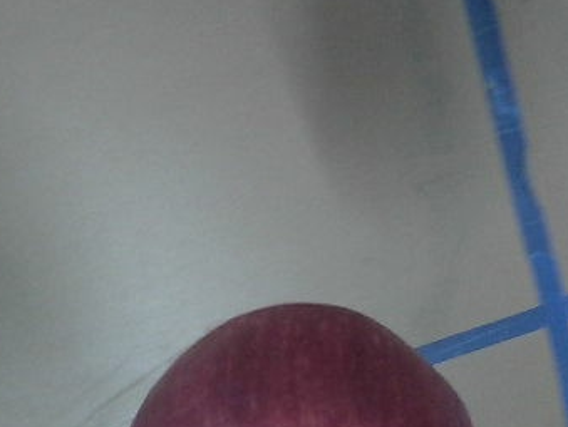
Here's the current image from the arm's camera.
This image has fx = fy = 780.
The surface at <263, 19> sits 27 centimeters from the camera.
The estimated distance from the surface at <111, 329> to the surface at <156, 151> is 7 centimeters.
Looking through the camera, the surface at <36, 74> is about 27 centimeters away.
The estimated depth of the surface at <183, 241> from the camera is 29 centimeters.
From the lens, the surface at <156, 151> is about 28 centimeters away.
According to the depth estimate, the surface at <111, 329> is 30 centimeters from the camera.
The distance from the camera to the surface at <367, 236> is 30 centimeters.
